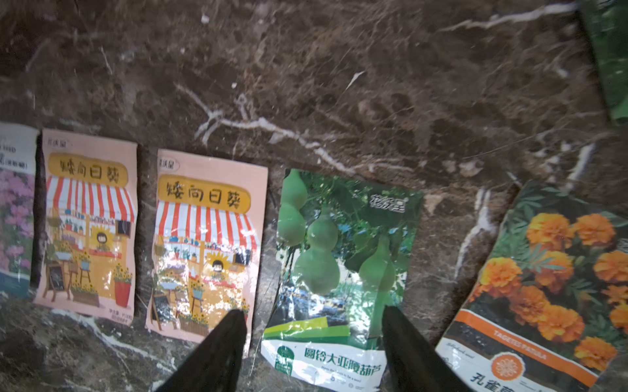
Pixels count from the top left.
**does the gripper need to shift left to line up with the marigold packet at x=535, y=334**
No

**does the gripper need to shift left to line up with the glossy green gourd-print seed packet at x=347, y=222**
No

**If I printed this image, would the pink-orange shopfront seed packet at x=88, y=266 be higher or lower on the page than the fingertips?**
Higher

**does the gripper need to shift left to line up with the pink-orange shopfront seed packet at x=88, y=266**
Yes

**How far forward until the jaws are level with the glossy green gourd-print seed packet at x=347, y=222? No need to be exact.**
9 centimeters

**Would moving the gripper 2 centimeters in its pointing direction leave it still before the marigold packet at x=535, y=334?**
Yes

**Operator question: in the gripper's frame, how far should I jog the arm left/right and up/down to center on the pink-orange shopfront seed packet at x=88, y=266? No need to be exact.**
23 centimeters left, 7 centimeters down

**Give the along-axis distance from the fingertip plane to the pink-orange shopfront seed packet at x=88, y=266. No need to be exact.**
10 centimeters

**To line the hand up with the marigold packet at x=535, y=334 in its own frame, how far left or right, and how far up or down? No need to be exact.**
17 centimeters right, 8 centimeters down

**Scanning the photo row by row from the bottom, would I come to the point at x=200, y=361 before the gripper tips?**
Yes

